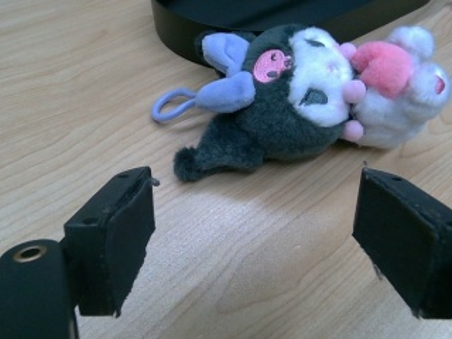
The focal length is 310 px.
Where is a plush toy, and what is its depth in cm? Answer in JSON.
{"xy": [283, 95], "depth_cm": 13.7}
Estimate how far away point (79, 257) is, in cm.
6.8
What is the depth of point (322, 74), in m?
0.138
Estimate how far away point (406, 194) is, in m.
0.079
